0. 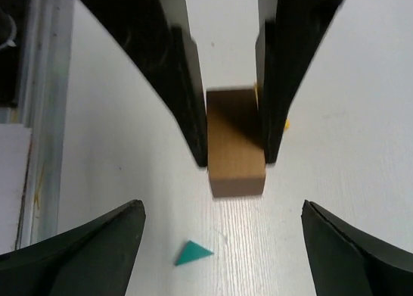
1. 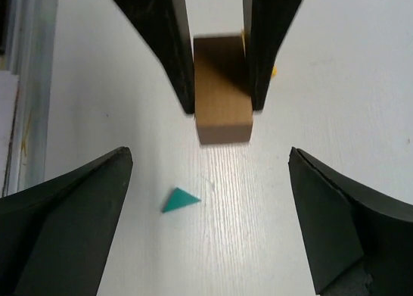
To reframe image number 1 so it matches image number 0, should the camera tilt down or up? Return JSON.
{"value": "up"}
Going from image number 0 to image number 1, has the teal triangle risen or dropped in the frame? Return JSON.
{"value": "risen"}
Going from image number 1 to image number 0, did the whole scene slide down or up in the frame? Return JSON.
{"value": "down"}
